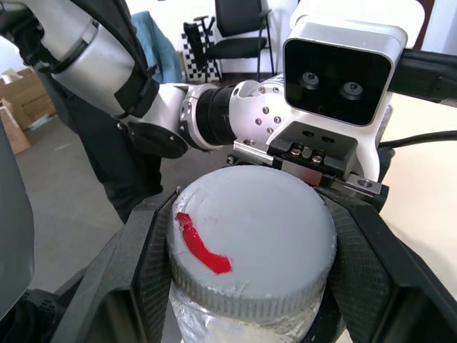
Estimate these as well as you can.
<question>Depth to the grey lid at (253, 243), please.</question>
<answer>2.9in.</answer>
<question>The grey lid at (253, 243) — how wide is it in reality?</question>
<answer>1.8in.</answer>
